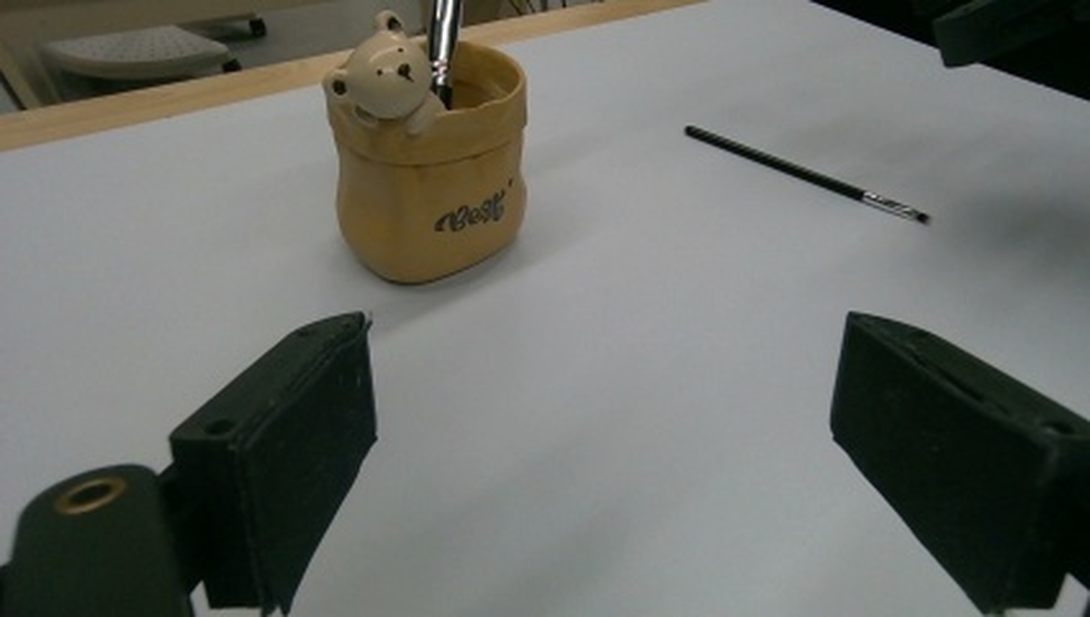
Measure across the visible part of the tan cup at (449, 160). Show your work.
Real size ≈ 7.2 cm
Edges: (341, 171), (520, 154)
Size in pixels = √((520 - 341)² + (171 - 154)²) = 180 px
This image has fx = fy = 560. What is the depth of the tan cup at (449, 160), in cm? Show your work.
Depth = focal length × real size / size in pixels = 560 × 7.2 / 180 = 22.4 cm
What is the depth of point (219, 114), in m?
0.34
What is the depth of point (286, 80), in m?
0.41
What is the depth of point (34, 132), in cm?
34.5
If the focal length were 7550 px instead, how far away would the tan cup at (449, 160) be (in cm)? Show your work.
Depth = focal length × real size / size in pixels = 7550 × 7.2 / 180 = 302.0 cm
